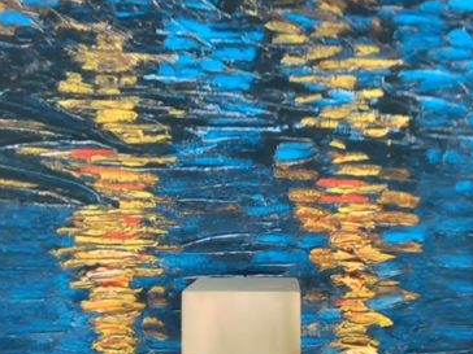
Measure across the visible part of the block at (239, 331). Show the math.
Physical size ≈ 5.7 cm
Edges: (182, 331), (299, 331)
Size in the image = 299 - 182 = 117 px
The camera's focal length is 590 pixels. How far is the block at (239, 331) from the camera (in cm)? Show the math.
Depth = focal length · physical size / size in the image = 590 · 5.7 / 117 = 28.7 cm
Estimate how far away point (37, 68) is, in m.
0.347
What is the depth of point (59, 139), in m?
0.348
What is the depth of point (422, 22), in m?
0.337
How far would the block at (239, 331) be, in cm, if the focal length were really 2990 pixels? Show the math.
Depth = focal length · physical size / size in the image = 2990 · 5.7 / 117 = 145.7 cm
